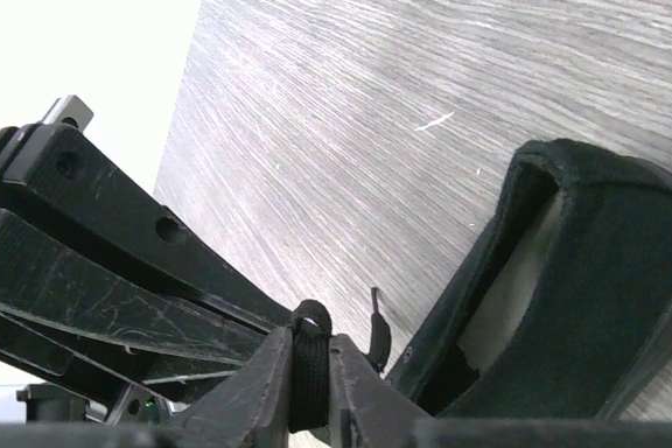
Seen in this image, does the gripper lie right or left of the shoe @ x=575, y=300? Left.
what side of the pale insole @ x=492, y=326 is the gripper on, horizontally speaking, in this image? Left.
